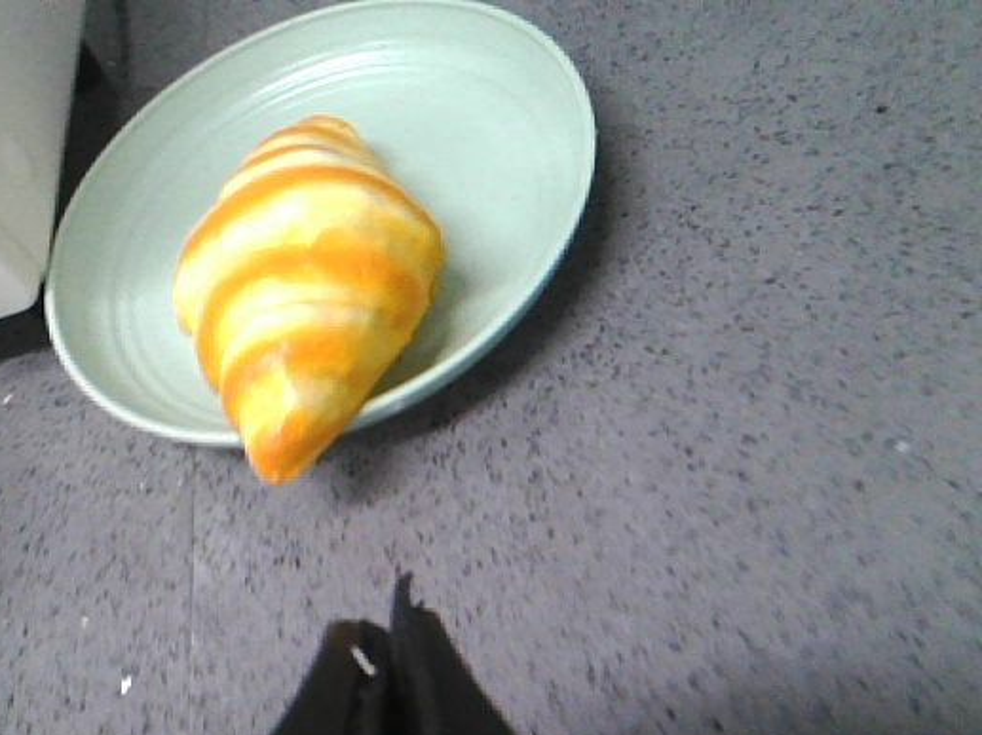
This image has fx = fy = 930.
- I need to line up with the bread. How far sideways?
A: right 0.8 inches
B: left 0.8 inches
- B
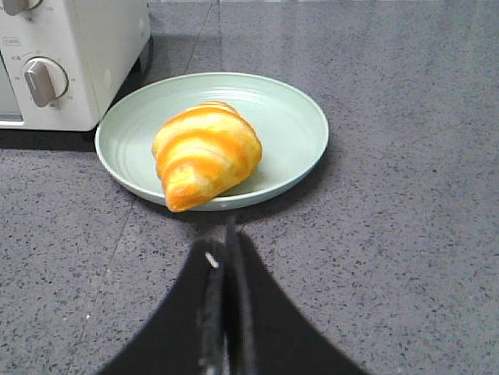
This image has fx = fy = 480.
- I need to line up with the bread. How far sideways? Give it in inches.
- Left 0.4 inches.
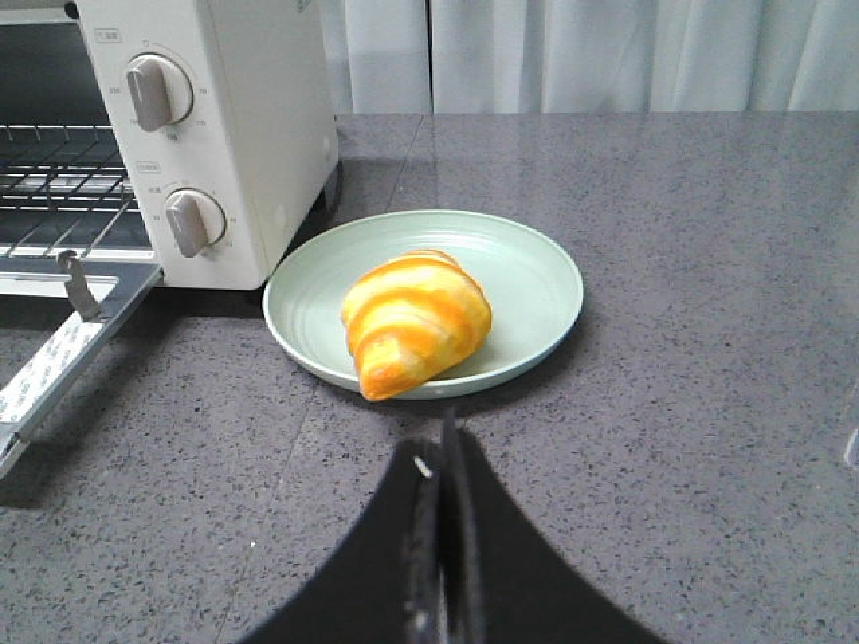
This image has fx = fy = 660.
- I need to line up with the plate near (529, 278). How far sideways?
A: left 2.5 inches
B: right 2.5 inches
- B
